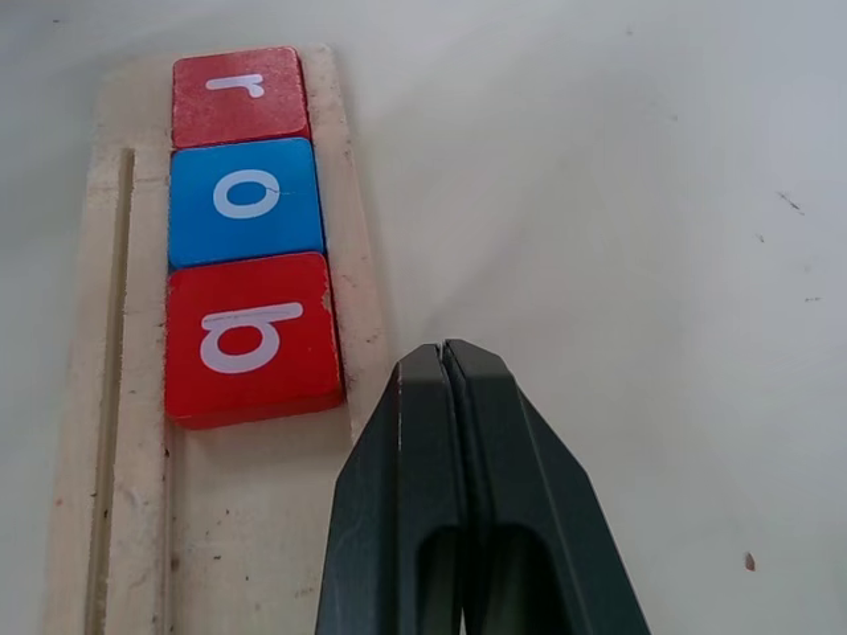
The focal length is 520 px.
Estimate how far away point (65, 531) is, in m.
0.089
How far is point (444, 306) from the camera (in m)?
0.115
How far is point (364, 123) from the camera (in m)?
0.140
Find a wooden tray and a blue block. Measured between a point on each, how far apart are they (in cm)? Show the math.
Wooden tray: at (187, 532), depth ≈ 9.3 cm
Blue block: at (245, 201), depth ≈ 11.3 cm
Difference in the image plane ≈ 6.4 cm
Depth difference = 11.3 - 9.3 = 2.0 cm
Distance = √(difference in the image plane² + depth difference²) = √(6.4² + 2.0²) = 6.7 cm
